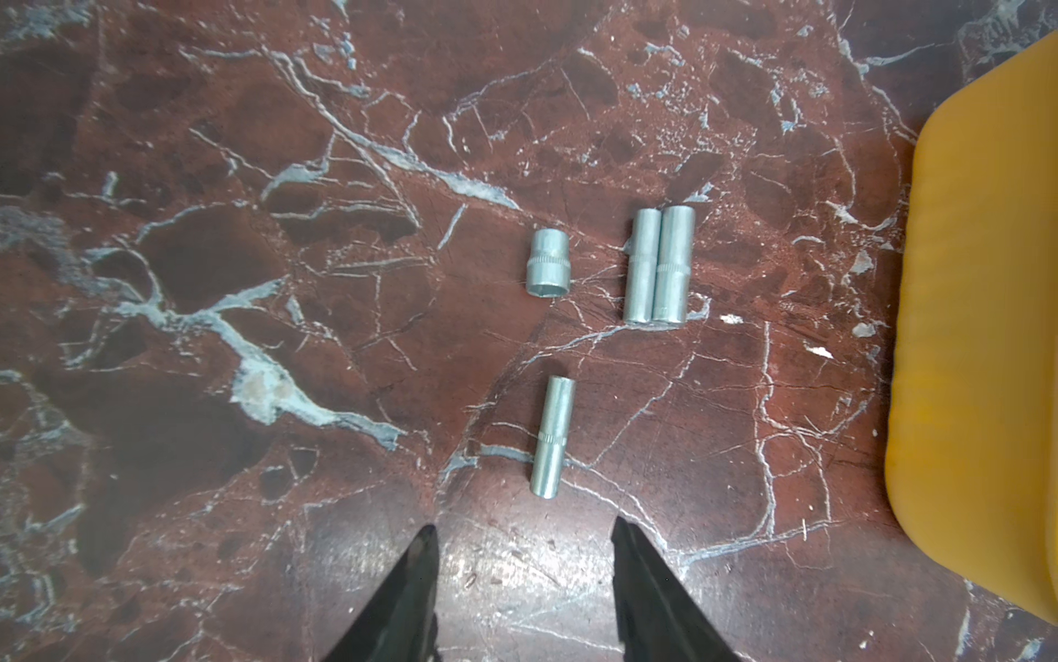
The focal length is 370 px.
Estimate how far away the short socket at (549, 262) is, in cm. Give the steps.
Real size: about 1.7 cm
Endpoints: (528, 261), (569, 264)
Size in pixels = sqrt((569 - 528)^2 + (264 - 261)^2) = 41 px
Distance from the camera = focal length * real size / size in pixels = 370 * 1.7 / 41 = 15.3 cm
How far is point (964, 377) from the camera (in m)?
0.148
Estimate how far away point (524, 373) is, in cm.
16.0
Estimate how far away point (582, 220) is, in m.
0.167
